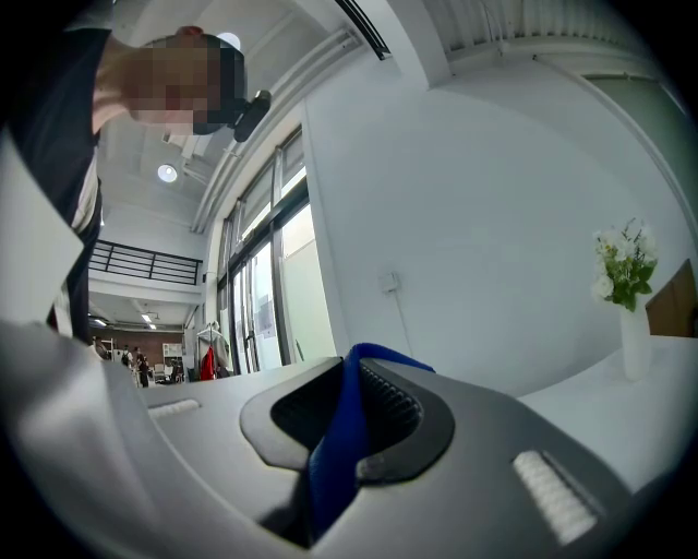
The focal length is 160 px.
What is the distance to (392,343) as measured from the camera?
663mm

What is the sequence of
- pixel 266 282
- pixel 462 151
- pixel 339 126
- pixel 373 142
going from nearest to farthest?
pixel 462 151
pixel 373 142
pixel 339 126
pixel 266 282

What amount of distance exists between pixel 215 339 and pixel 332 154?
306.8cm

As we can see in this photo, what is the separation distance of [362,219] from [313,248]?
0.77m

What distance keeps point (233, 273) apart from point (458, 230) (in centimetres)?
328.5

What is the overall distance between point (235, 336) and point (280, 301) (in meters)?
1.57

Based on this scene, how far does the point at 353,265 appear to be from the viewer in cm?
82.7

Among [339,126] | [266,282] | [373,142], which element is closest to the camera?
[373,142]

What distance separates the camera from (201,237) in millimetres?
3881

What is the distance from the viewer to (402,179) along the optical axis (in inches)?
28.49

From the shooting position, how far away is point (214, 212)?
354.3cm

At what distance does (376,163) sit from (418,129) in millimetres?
312

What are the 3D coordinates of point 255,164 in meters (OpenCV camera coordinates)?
(-1.929, -2.254, 2.664)

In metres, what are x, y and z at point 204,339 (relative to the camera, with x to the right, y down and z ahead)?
(-2.342, 0.994, 2.015)

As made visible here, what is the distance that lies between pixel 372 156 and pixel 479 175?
0.60 m

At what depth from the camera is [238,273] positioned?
252.0 cm

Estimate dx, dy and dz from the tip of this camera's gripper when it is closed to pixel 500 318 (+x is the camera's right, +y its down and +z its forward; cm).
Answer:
(51.9, 9.1, 34.1)

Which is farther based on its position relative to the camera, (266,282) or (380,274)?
(266,282)

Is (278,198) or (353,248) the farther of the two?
(278,198)

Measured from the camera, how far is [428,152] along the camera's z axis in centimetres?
65.8

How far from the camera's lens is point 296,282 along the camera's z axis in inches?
61.53

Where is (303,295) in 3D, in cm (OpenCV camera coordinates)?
(-44.0, 17.2, 147.2)

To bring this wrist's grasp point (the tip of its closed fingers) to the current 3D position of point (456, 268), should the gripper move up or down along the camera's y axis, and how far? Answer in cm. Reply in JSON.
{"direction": "up", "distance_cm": 8.5}

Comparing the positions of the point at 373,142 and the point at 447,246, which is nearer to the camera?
the point at 447,246

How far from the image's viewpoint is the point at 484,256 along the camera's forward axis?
0.50 meters

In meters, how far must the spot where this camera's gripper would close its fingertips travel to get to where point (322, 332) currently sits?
1.26

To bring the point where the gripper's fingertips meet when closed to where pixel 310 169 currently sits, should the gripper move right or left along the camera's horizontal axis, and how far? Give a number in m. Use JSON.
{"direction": "left", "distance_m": 0.327}
